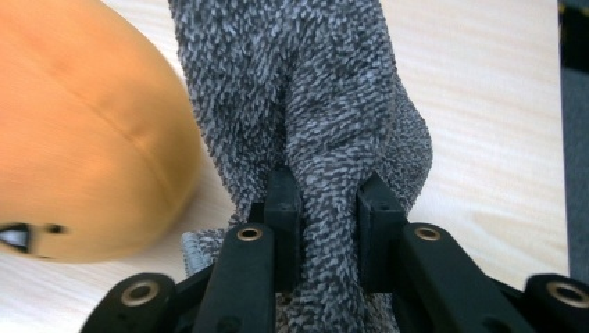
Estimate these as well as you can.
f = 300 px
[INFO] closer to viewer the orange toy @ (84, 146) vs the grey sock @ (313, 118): the grey sock
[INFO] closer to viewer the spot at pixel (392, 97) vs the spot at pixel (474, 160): the spot at pixel (392, 97)
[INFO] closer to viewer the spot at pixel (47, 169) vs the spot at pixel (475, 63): the spot at pixel (47, 169)
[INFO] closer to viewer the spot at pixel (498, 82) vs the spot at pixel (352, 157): the spot at pixel (352, 157)
